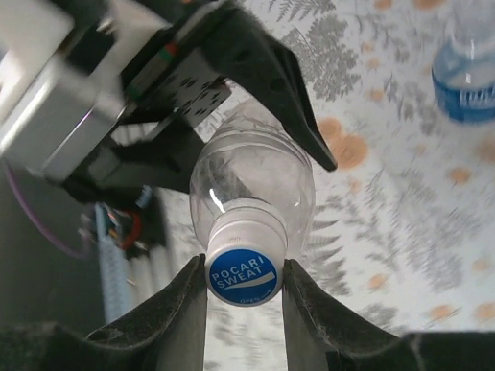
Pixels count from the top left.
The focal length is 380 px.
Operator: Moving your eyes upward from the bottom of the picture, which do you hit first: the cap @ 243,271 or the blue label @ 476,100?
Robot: the cap
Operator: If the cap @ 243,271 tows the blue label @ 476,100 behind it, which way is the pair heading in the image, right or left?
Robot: left
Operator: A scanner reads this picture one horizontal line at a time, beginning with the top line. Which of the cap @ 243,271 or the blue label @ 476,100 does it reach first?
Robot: the blue label
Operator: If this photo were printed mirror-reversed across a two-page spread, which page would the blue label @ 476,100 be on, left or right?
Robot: left
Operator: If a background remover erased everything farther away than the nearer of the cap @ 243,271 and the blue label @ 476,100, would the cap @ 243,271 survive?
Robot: yes
